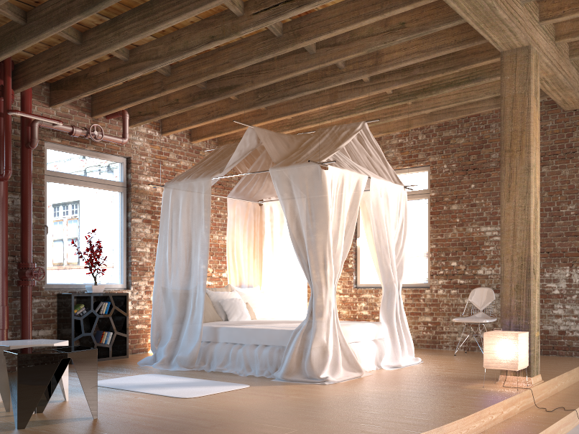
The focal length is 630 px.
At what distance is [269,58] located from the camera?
670cm

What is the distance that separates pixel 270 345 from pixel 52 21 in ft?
11.9

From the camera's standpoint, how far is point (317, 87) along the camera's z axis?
7675 mm

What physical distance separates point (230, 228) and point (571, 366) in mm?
4474

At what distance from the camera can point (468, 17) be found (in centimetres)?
540

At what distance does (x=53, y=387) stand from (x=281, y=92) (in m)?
4.71

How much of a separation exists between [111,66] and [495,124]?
5036 millimetres

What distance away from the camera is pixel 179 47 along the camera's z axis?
654 centimetres

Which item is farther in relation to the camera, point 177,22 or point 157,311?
point 157,311

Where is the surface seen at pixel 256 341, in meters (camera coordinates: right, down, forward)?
(-0.34, 1.30, 6.48)

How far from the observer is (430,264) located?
915cm

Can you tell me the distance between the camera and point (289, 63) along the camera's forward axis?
719 centimetres

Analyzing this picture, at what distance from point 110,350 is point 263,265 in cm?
237

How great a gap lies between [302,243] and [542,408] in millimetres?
2691

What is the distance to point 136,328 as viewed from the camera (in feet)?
28.2

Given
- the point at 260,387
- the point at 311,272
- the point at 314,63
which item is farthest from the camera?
the point at 314,63

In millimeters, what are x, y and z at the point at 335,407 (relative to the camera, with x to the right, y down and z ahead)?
(349, 1433, 4655)

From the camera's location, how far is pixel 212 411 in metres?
4.52

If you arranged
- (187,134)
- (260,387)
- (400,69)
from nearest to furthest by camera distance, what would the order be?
(260,387) < (400,69) < (187,134)

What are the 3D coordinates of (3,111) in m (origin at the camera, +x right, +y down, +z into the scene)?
(-3.09, -1.12, 7.03)

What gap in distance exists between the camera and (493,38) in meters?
5.83

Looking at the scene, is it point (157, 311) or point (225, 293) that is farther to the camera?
point (225, 293)

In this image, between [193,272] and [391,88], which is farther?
[391,88]
